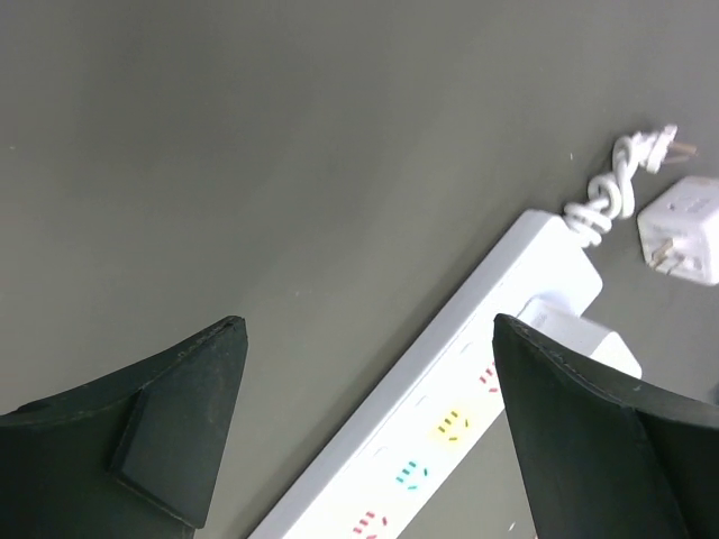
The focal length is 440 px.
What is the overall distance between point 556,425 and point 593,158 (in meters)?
0.27

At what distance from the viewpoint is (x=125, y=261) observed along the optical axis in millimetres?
207

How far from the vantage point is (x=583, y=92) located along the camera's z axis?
28.7cm

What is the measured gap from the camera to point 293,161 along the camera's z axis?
225 millimetres

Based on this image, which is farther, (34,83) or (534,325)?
(534,325)

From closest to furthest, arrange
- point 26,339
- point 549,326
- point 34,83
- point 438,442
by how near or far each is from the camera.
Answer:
1. point 34,83
2. point 26,339
3. point 549,326
4. point 438,442

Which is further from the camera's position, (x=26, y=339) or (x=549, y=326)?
(x=549, y=326)

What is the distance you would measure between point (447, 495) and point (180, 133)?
0.32 meters

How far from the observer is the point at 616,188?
286 millimetres

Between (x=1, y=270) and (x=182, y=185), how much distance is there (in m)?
0.08

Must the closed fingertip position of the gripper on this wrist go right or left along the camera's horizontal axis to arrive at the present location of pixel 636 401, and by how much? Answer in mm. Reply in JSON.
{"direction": "right", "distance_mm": 47}

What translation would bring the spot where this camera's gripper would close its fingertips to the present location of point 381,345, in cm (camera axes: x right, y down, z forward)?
(0.9, 2.9, 13.0)

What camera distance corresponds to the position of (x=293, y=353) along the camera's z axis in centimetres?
25.6

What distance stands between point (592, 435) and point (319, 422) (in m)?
0.22

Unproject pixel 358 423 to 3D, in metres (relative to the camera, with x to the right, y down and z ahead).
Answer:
(-0.004, 0.095, 0.272)

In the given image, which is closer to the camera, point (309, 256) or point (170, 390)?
point (170, 390)

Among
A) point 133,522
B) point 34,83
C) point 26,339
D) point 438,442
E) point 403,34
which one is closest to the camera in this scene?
point 133,522

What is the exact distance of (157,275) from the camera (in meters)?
0.21

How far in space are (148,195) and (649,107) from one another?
338 mm

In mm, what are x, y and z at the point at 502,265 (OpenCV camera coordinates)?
(86, -3, 273)

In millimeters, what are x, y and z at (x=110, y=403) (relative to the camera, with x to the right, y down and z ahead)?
(-45, 24, 77)

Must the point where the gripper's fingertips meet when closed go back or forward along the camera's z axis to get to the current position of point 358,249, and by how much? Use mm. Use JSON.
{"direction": "forward", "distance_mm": 105}

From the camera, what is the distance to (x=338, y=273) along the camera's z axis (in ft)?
0.83

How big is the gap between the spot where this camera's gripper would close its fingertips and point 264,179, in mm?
111

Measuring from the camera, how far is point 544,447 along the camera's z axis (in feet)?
0.34

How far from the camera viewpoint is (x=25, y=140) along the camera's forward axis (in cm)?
18.0

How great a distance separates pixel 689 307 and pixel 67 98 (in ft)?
1.64
